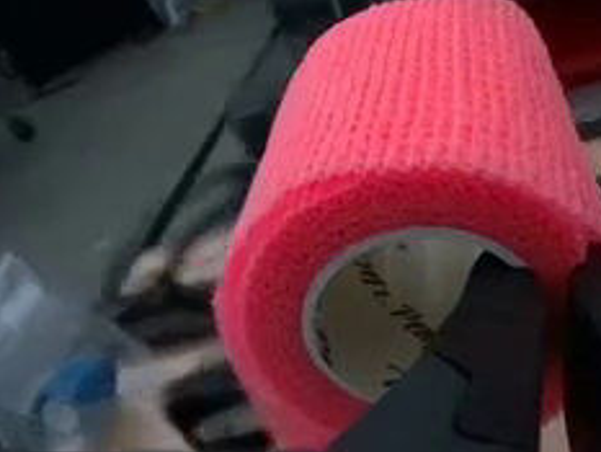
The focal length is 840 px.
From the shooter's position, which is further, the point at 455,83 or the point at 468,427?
the point at 455,83

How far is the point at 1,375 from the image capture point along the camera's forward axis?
2.424ft

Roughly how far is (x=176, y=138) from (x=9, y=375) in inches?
112.63

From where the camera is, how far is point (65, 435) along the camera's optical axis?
0.759 m

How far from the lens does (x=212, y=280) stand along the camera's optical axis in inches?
35.16

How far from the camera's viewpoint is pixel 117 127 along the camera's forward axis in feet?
12.825

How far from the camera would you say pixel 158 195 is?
3.148m

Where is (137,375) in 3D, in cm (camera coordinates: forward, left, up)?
(81.7, 14.0, -13.2)

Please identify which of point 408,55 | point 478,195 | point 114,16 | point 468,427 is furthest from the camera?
point 114,16

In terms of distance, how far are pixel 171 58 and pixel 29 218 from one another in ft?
4.869

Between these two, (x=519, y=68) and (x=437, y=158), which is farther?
(x=519, y=68)

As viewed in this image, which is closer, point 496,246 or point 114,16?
point 496,246

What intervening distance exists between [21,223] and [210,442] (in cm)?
312.2

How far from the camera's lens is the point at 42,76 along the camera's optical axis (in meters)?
4.687

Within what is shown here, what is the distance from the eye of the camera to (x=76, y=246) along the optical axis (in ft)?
10.012

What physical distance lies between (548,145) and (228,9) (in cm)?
509.1

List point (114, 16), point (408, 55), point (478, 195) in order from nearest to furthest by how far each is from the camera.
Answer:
1. point (478, 195)
2. point (408, 55)
3. point (114, 16)

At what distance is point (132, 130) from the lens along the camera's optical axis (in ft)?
12.484

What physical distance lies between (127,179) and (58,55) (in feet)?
5.413

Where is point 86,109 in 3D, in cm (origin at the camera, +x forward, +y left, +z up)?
(430.6, 100.9, 57.3)

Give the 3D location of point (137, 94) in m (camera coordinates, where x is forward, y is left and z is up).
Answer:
(4.249, 0.763, 0.646)

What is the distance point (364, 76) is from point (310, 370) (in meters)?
0.039

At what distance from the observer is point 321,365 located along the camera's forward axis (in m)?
0.108
